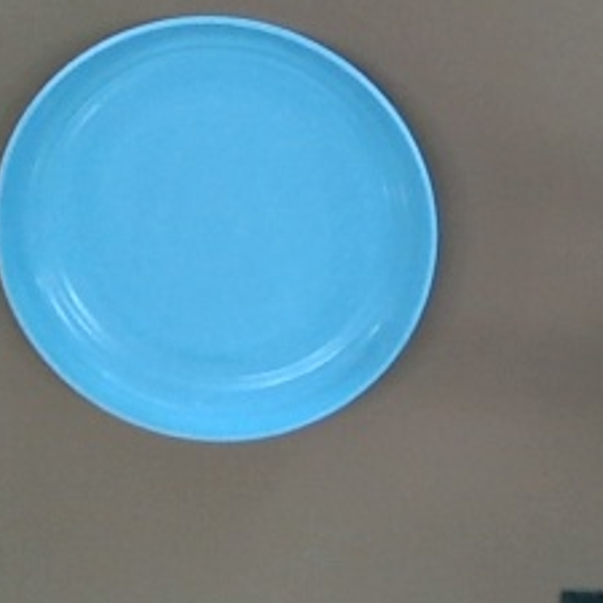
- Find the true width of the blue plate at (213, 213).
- Maybe 202 millimetres.
